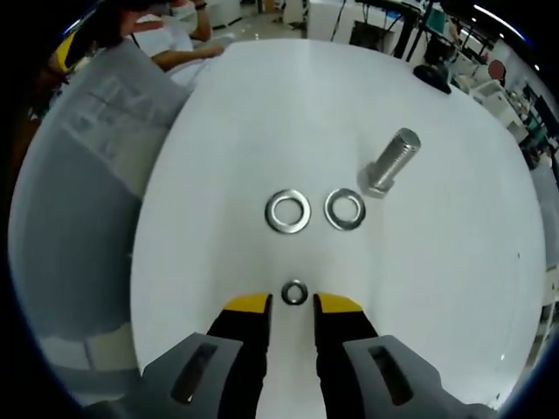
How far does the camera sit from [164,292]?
4.75 inches

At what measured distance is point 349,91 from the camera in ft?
0.645

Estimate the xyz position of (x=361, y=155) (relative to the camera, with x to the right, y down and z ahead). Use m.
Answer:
(0.071, -0.055, 0.160)

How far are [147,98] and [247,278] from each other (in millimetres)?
255

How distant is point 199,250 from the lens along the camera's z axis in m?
0.133

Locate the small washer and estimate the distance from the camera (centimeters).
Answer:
[294, 292], 12.3 centimeters

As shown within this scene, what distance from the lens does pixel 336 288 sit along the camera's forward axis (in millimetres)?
123

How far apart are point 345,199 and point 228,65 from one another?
0.297 metres

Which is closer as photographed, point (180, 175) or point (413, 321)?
point (413, 321)

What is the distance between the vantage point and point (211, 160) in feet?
0.526

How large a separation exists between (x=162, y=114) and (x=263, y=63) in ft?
0.578

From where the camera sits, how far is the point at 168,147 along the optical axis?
0.555 ft

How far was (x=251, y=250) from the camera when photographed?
13.3 cm

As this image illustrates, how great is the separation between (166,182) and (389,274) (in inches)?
8.60

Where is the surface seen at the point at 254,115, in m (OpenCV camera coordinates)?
(-0.034, -0.105, 0.179)

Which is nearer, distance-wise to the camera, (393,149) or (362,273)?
(393,149)

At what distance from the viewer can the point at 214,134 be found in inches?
6.74

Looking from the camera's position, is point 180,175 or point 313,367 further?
point 180,175
